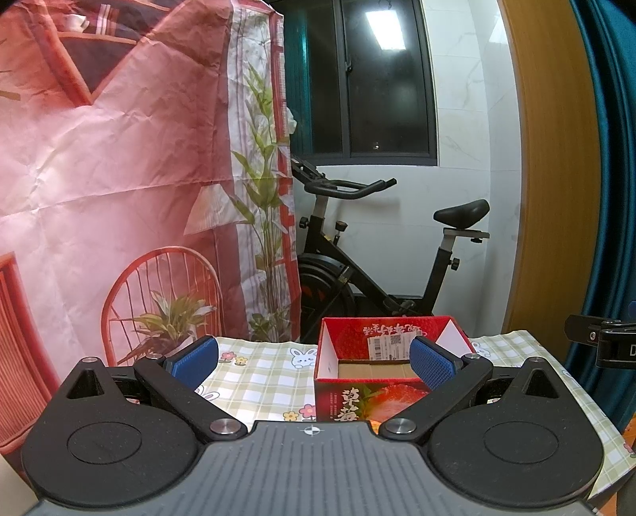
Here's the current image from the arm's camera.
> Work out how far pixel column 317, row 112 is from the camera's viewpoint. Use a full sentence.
The camera sees pixel column 317, row 112 at a depth of 159.8 cm.
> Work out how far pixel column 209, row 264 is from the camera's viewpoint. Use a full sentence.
The camera sees pixel column 209, row 264 at a depth of 78.3 cm.
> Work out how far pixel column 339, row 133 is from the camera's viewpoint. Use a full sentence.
The camera sees pixel column 339, row 133 at a depth of 156.7 cm.
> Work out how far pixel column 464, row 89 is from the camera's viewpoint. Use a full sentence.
The camera sees pixel column 464, row 89 at a depth of 112.1 cm.
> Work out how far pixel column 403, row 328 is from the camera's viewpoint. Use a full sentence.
The camera sees pixel column 403, row 328 at a depth of 64.4 cm.
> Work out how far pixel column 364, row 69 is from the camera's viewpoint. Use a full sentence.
The camera sees pixel column 364, row 69 at a depth of 138.6 cm.
